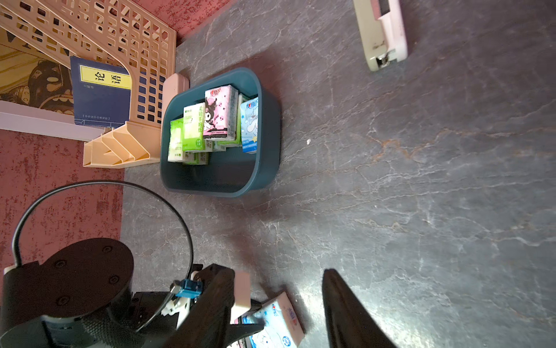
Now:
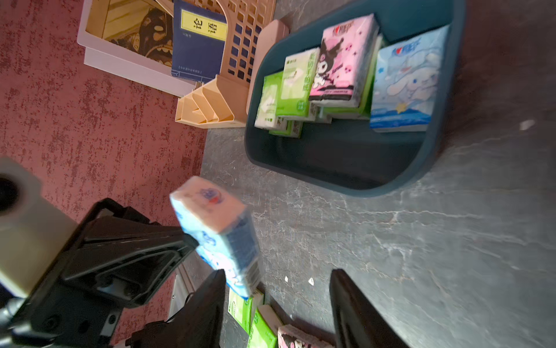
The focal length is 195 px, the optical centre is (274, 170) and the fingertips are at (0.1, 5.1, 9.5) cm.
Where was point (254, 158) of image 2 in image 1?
[173, 187]
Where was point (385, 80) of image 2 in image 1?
[245, 123]
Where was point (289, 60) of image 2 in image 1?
[186, 110]
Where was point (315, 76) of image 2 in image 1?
[204, 122]
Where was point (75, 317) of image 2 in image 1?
out of view
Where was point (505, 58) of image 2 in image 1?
[297, 108]
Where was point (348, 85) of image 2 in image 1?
[223, 128]
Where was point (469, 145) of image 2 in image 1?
[291, 155]
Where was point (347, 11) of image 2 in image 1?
[216, 81]
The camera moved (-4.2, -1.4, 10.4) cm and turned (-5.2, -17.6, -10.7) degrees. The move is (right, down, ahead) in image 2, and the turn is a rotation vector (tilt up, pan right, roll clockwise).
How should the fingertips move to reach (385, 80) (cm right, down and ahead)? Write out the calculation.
In image 1: (245, 123)
Lens distortion: small
Without the rotation = (245, 123) rotated by (5.2, 17.6, 10.7) degrees = (316, 104)
Parallax in x = 316 − 385 = -69 px
Pixels from centre = 316 − 274 = 42 px
Depth = (focal length × move right − pixels from centre × move ahead) ÷ parallax = (195 × (-4.2) − 42 × 10.4) ÷ (-69) = (-819 − 436.8) ÷ (-69) = -1255.8 ÷ (-69) = 18.2 cm
Right of the camera ≈ 10.3 cm
Down from the camera ≈ -7.9 cm
From the fingertips = (right, down, depth) − fingertips = (10.3, -7.9, 18.2) − (0.1, 5.1, 9.5) = (10.2, -13.0, 8.7) cm
Would the fingertips close on that exact spot? no
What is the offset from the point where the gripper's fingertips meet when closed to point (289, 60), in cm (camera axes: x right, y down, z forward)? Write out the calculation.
In image 1: (186, 110)
Lens distortion: small
Without the rotation = (186, 110) rotated by (5.2, 17.6, 10.7) degrees = (262, 86)
Parallax in x = 262 − 289 = -27 px
Pixels from centre = 262 − 274 = -12 px
Depth = (focal length × move right − pixels from centre × move ahead) ÷ parallax = (195 × (-4.2) − (-12) × 10.4) ÷ (-27) = (-819 − (-124.8)) ÷ (-27) = -694.2 ÷ (-27) = 25.7 cm
Right of the camera ≈ 2.0 cm
Down from the camera ≈ -13.5 cm
From the fingertips = (right, down, depth) − fingertips = (2.0, -13.5, 25.7) − (0.1, 5.1, 9.5) = (1.9, -18.6, 16.2) cm
Would the fingertips close on that exact spot? no
